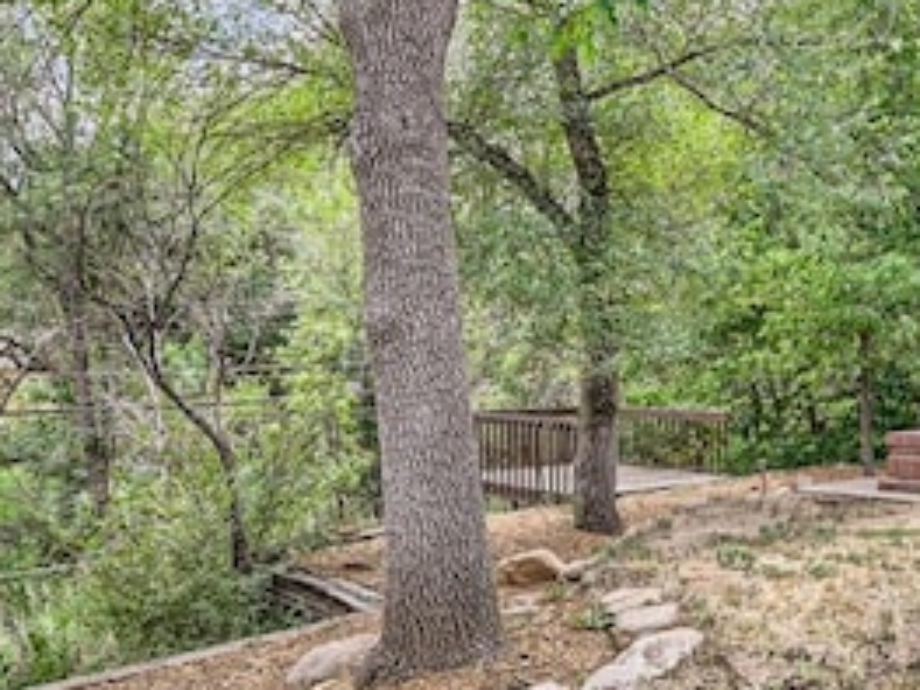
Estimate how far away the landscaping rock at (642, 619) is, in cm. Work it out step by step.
Edges: (612, 626), (681, 612)
Real size ≈ 36.9 cm
Size in pixels = √((681 − 612)² + (626 − 612)²) = 70 px
Focal length ≈ 890 px
Depth = focal length × real size / size in pixels = 890 × 36.9 / 70 = 469.2 cm
